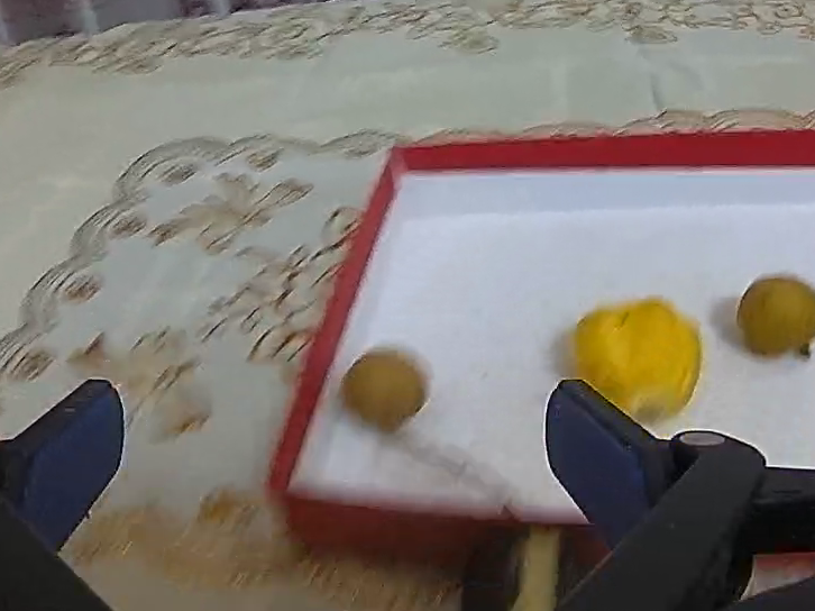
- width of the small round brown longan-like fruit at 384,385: 2.6 cm
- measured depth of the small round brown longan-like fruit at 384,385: 26.1 cm
